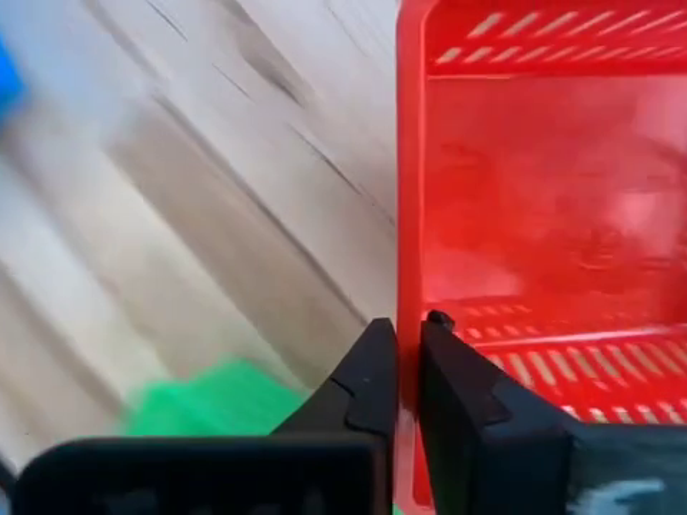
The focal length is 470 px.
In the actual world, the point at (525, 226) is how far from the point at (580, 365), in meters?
about 0.055 meters
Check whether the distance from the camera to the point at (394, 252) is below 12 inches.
yes
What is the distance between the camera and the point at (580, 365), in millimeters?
about 168 millimeters
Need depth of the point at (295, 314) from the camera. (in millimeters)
about 206 millimeters
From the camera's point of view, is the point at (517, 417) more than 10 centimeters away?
no
